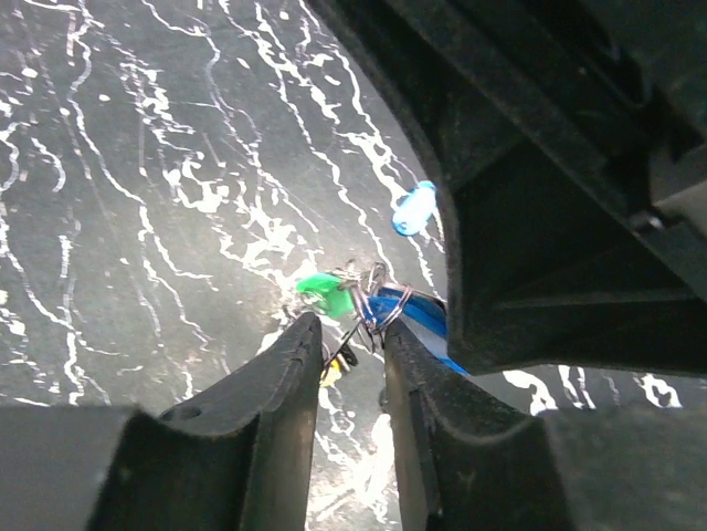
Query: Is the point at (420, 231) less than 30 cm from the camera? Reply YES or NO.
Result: NO.
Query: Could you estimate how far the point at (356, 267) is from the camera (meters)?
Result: 0.340 m.
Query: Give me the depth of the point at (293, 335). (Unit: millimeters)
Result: 125 mm.
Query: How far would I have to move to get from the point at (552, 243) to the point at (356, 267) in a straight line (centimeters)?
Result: 25.4 cm.
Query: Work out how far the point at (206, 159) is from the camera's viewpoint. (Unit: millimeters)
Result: 334 mm.
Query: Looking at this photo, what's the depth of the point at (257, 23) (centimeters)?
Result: 37.7 cm.
